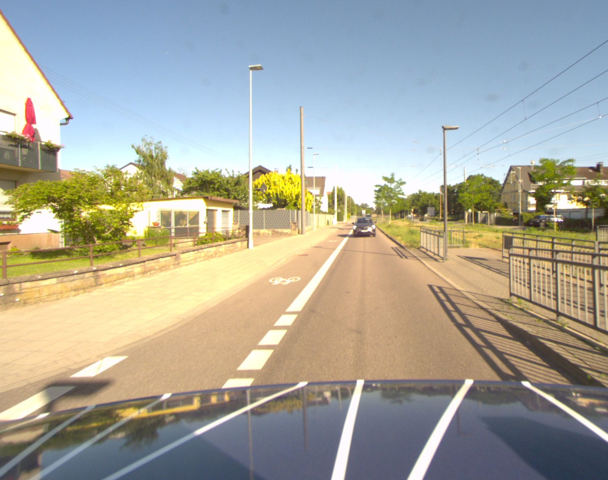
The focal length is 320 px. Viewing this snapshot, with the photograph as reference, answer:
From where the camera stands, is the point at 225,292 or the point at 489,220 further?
the point at 489,220

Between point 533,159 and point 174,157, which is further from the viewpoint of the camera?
point 533,159

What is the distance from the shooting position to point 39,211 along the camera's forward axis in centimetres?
1032

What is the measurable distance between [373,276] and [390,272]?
2.92ft

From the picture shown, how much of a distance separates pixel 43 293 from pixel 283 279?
4.89 meters

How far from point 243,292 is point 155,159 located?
1594 inches

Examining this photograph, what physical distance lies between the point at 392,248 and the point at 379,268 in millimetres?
6015

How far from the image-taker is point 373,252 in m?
14.9

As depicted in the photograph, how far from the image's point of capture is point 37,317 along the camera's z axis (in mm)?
6470

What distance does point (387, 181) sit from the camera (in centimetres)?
3473

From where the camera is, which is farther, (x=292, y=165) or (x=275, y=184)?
(x=292, y=165)

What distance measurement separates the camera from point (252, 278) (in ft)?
31.3

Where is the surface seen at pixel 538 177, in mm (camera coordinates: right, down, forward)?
(16912, -4449, 20326)

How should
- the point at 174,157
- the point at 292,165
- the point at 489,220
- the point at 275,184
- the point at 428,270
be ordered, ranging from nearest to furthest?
the point at 428,270, the point at 275,184, the point at 292,165, the point at 174,157, the point at 489,220

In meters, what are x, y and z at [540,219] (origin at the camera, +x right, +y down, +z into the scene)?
(30.68, -2.54, 36.92)

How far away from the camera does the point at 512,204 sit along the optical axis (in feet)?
193

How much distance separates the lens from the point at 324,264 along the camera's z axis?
38.7 feet

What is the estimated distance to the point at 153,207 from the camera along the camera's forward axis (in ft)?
73.8

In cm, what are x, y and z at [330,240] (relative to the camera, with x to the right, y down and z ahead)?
(213, 2, 2359)

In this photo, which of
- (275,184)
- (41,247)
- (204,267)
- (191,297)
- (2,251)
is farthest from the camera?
(275,184)

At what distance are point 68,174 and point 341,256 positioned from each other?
10.2m

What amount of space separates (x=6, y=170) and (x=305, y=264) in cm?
1231

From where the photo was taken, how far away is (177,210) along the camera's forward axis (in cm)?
2239
